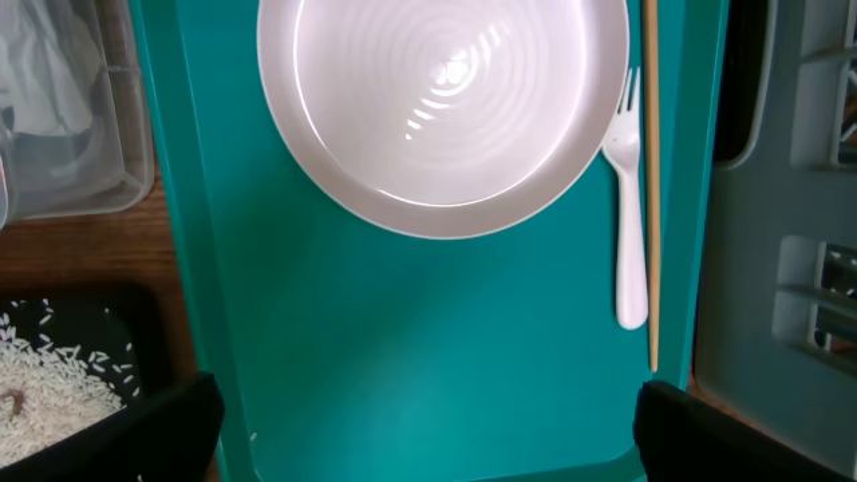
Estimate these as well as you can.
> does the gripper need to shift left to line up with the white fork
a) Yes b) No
b
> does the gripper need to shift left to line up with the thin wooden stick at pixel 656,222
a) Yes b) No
b
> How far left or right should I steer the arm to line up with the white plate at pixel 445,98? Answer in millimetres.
Right by 9 mm.
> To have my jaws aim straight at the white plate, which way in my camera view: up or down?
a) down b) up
b
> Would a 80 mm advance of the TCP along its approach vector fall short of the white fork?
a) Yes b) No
a
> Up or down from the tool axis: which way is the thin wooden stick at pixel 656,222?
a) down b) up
a
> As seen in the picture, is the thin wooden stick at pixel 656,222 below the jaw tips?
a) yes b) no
b
